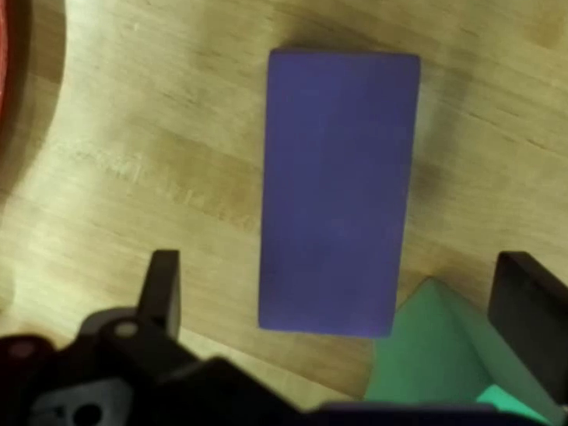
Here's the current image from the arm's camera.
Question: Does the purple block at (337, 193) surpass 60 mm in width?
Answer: no

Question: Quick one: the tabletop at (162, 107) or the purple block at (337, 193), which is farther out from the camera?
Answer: the tabletop

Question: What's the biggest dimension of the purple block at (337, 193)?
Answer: approx. 7.4 cm

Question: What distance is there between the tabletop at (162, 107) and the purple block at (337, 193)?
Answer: approx. 10.0 cm

